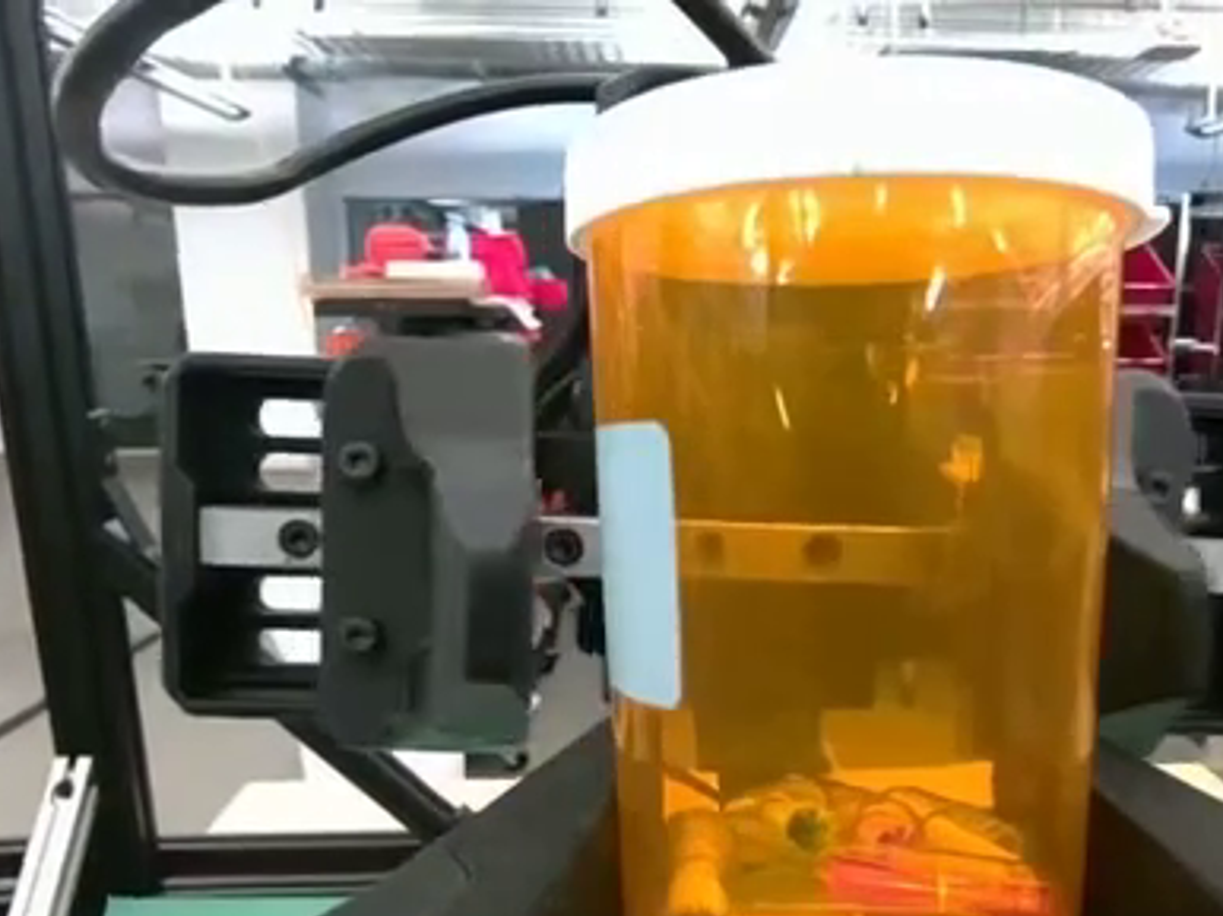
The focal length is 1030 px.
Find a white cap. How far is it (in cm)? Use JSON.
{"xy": [841, 115], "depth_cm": 6.2}
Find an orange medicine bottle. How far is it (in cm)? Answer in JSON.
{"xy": [857, 223], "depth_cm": 6.4}
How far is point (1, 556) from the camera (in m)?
4.38
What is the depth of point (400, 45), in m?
4.65
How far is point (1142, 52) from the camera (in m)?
4.62
